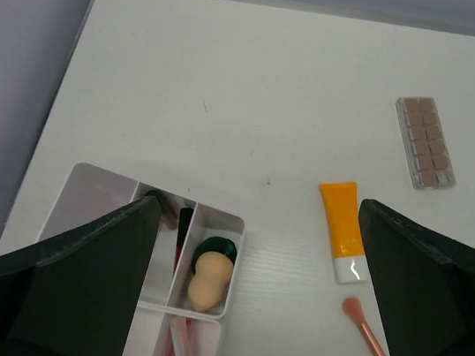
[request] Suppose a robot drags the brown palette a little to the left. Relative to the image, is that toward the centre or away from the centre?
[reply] toward the centre
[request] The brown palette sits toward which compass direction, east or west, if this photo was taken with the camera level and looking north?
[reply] east
